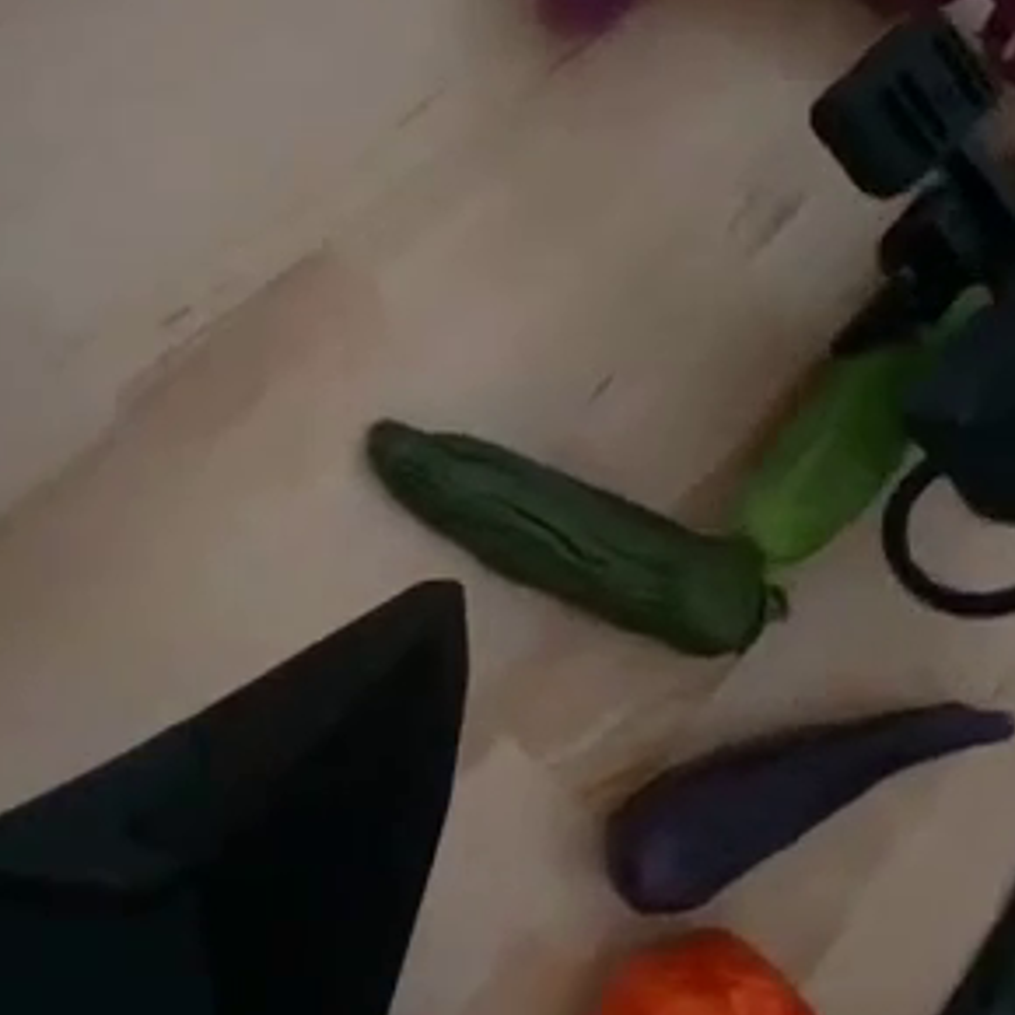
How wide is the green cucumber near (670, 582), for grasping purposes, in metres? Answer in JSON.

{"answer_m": 0.033}

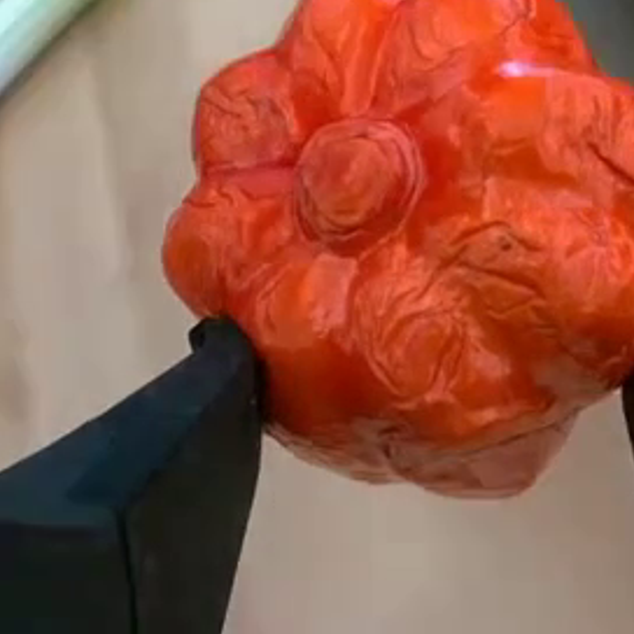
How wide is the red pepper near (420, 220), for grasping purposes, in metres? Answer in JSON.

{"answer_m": 0.059}

